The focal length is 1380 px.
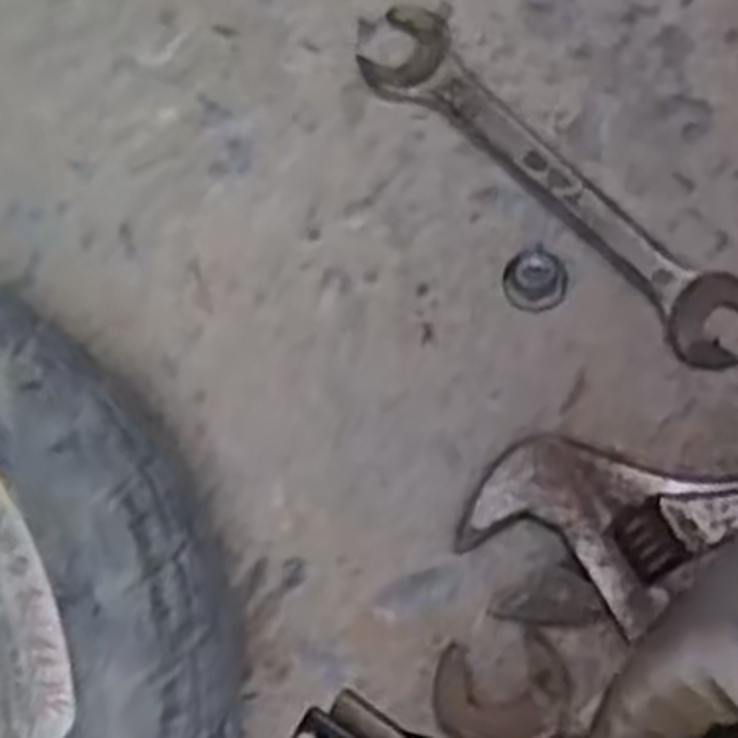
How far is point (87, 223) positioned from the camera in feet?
1.766

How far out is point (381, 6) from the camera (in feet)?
1.832

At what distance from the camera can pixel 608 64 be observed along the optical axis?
1.765 ft

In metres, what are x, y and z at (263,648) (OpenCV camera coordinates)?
(-0.035, 0.095, 0.486)

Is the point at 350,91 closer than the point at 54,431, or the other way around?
the point at 54,431

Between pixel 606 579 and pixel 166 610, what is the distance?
5.65 inches

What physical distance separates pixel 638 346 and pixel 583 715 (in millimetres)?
131

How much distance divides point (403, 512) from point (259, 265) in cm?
11.1

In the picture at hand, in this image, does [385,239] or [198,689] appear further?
[385,239]

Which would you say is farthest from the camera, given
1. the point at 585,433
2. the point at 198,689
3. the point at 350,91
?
the point at 350,91

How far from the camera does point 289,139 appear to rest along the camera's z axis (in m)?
0.545

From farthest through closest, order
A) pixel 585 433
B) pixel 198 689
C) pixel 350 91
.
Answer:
pixel 350 91 > pixel 585 433 > pixel 198 689

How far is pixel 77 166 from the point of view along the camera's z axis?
546mm

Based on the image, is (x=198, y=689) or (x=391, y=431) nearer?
(x=198, y=689)

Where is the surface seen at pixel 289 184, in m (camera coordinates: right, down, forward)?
(-0.031, -0.072, 0.539)

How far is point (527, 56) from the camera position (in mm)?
541

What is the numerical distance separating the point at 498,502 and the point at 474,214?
11.7 centimetres

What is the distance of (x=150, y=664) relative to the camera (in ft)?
1.346

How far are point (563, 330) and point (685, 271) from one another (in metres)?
0.051

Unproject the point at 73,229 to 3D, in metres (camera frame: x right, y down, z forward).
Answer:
(-0.110, -0.053, 0.538)

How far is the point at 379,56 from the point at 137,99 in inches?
3.81

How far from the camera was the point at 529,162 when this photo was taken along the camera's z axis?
0.522 m

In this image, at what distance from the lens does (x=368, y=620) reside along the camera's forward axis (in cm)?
48.7
